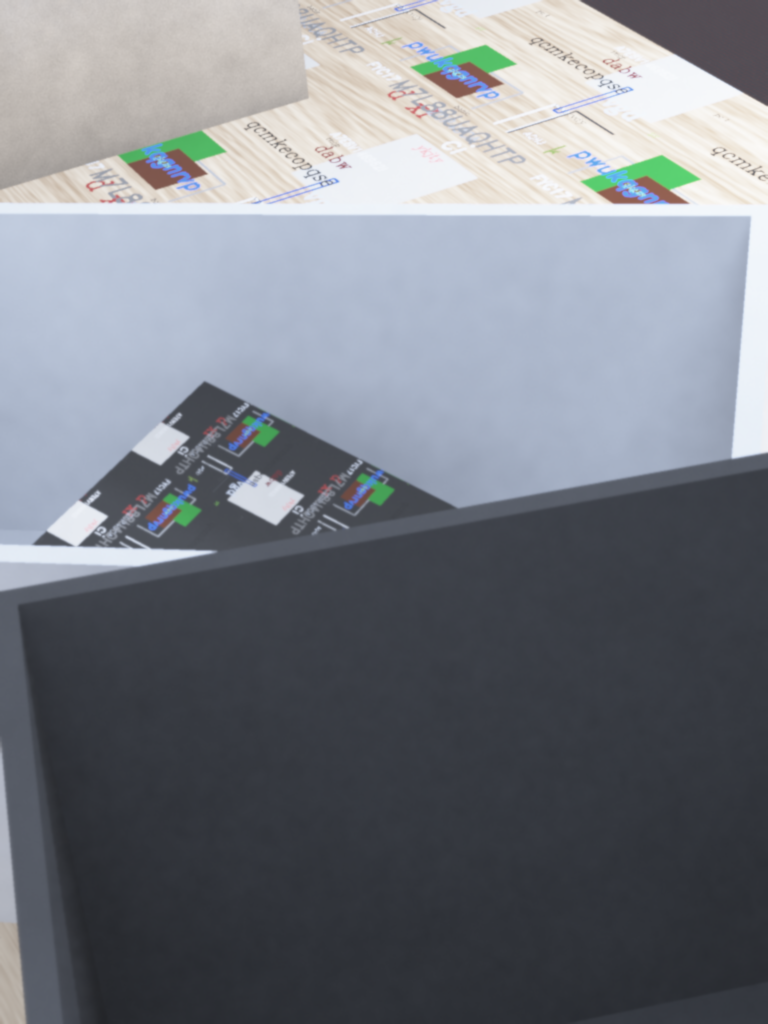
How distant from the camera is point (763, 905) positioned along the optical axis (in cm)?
78.4

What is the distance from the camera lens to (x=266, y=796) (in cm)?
71.5

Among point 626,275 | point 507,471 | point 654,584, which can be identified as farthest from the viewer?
point 507,471

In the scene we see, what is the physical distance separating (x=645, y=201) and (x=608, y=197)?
0.073 ft

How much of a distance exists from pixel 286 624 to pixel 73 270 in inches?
14.17

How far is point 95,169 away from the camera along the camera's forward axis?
4.620 ft

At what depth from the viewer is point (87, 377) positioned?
102.6cm

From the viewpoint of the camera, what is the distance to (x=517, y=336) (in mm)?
977

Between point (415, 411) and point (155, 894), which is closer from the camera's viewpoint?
point (155, 894)

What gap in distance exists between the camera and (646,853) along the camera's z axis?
0.760 meters

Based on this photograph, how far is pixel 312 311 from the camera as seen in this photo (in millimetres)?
987

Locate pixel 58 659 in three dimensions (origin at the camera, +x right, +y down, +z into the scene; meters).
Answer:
(-0.095, 0.043, 0.671)

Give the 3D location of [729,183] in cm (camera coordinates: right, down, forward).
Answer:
(19.9, -18.9, 132.2)

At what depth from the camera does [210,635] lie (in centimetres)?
67.7

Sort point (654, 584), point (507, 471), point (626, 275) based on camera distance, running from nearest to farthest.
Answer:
point (654, 584) → point (626, 275) → point (507, 471)

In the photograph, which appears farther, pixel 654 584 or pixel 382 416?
pixel 382 416

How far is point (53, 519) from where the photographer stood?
1076mm

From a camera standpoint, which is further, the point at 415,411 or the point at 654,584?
the point at 415,411

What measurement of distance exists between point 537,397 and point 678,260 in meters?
0.091

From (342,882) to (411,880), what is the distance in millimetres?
23

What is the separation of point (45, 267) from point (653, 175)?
46.6cm

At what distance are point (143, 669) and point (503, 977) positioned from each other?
7.35 inches

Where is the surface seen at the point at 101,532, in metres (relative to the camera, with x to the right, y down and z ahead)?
(-0.113, 0.008, 0.921)
